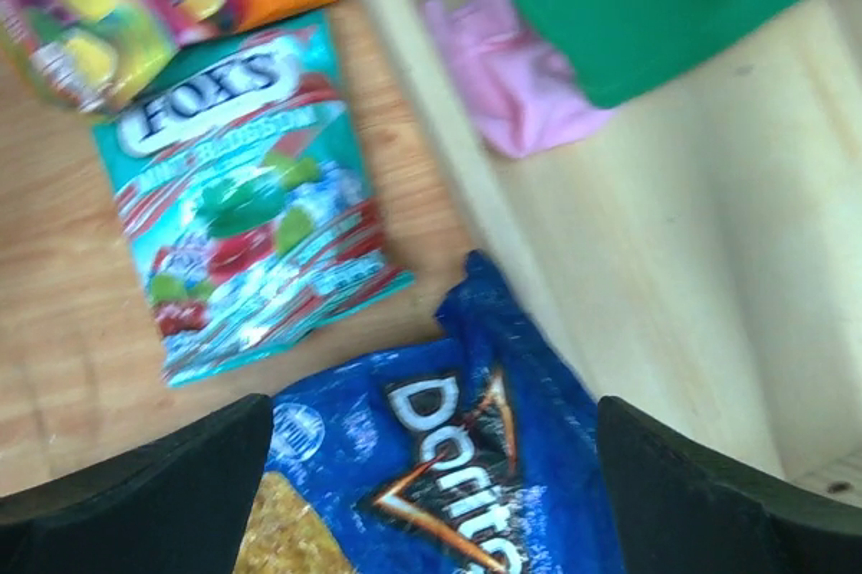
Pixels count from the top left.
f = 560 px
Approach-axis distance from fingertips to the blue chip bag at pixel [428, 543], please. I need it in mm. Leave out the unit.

16

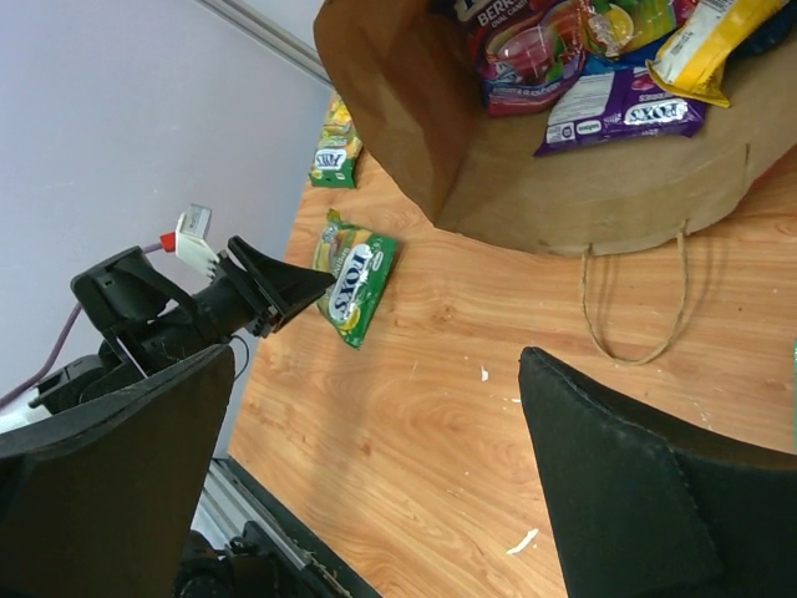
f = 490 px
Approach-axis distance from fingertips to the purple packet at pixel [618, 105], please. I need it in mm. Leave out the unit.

281

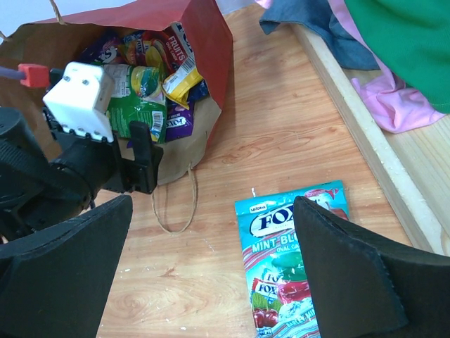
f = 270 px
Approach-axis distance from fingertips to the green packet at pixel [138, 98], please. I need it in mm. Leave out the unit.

300

